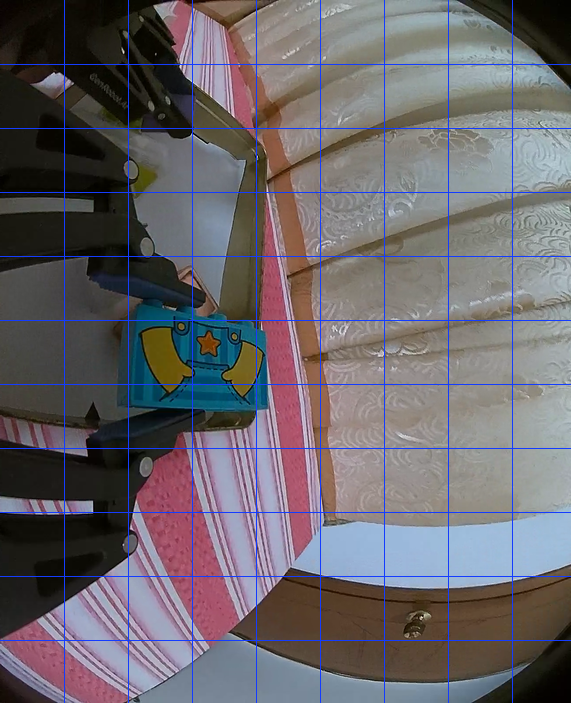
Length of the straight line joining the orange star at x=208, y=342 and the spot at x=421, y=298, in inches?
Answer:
roughly 9.3 in
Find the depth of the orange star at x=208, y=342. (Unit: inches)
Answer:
roughly 4.3 in
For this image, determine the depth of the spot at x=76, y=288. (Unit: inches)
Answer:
roughly 5.0 in
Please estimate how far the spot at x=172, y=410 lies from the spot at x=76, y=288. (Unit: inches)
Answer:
roughly 4.0 in
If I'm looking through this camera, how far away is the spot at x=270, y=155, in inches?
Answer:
roughly 12.7 in
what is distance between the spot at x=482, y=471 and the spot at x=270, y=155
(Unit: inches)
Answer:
roughly 19.7 in
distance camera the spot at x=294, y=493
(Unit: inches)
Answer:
roughly 12.0 in
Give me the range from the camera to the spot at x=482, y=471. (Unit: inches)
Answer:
roughly 8.3 in
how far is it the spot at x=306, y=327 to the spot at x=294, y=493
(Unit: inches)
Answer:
roughly 8.3 in
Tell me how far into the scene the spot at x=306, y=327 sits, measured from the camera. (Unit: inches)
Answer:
roughly 13.3 in
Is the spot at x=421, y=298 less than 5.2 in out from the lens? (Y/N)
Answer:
N
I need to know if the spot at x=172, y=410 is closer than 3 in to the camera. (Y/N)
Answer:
N
